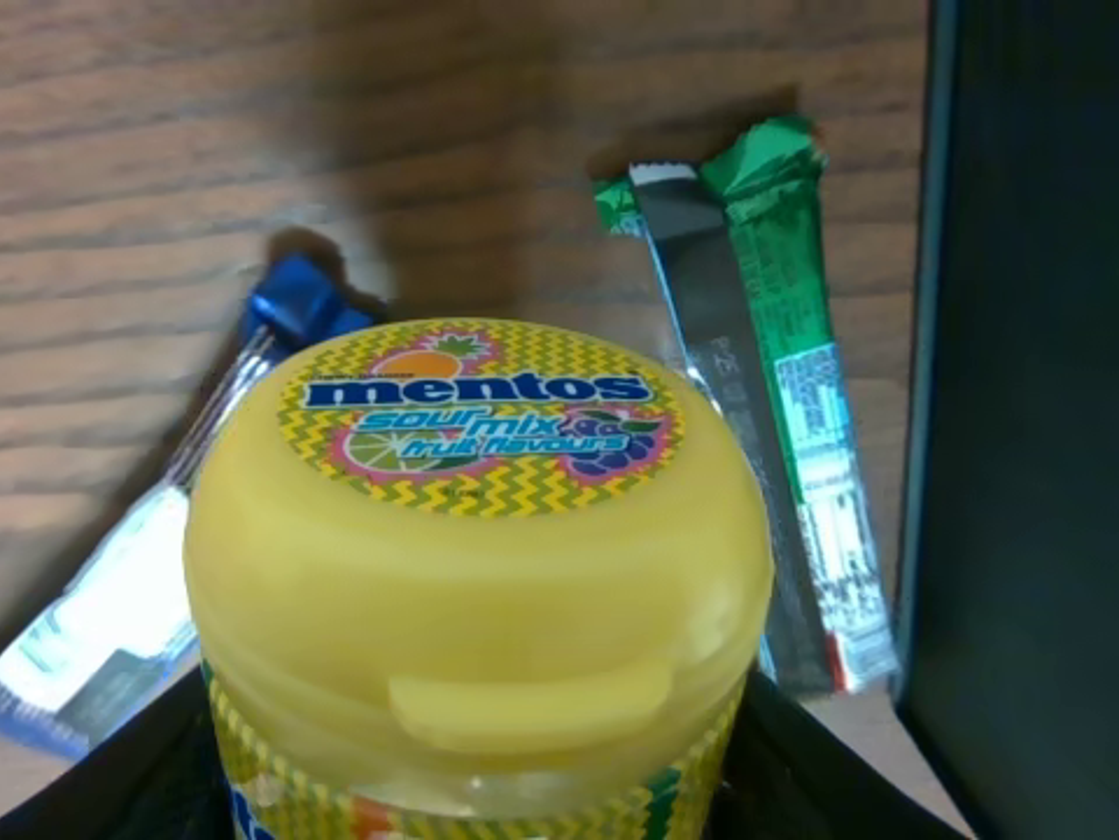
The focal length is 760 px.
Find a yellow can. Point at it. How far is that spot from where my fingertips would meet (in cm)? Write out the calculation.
Where the fingertips would meet: pixel (458, 689), depth ≈ 9.5 cm
Yellow can: pixel (479, 561), depth ≈ 5.9 cm
Ahead = object depth − fingertip depth = 5.9 − 9.5 = -3.6 cm
Right of the fingertips ≈ 0.2 cm
Down from the fingertips ≈ -2.3 cm
Distance = √(ahead² + right² + down²) = √((-3.6)² + 0.2² + (-2.3)²) = 4.3 cm
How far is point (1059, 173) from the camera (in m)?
0.12
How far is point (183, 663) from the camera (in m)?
0.17
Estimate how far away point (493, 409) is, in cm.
7.6
